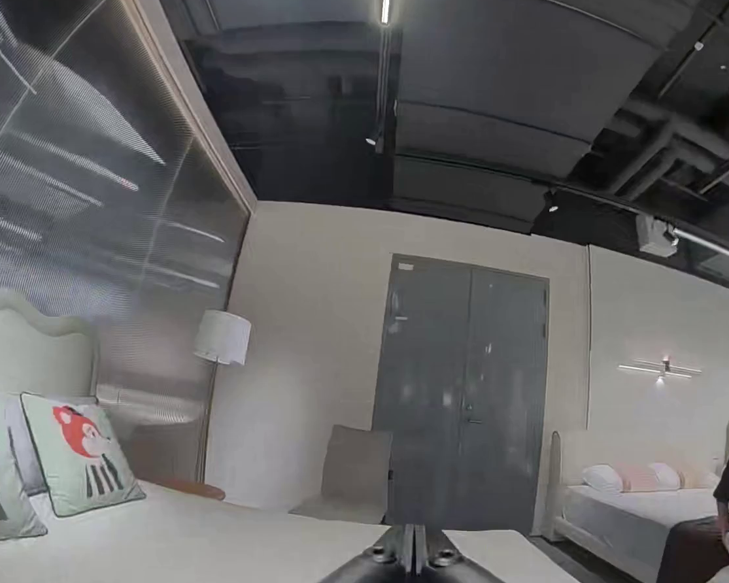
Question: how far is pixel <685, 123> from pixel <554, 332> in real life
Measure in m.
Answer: Approximately 2.35 metres.

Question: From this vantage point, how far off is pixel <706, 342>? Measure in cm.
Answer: Approximately 286 centimetres.

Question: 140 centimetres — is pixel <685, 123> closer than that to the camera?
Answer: Nope.

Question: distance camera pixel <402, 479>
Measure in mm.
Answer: Approximately 2667 millimetres.

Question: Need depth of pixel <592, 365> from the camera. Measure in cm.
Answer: Approximately 287 centimetres.

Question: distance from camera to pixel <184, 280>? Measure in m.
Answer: Approximately 2.49 metres.

